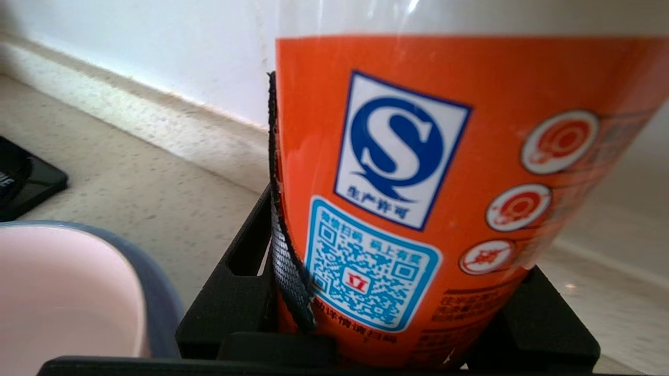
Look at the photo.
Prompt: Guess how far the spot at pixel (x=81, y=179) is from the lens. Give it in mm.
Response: about 252 mm

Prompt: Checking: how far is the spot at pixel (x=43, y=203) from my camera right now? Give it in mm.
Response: about 230 mm

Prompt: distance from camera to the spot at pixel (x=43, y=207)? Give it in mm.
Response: about 228 mm

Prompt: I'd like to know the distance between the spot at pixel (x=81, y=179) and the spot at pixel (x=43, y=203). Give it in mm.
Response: about 30 mm

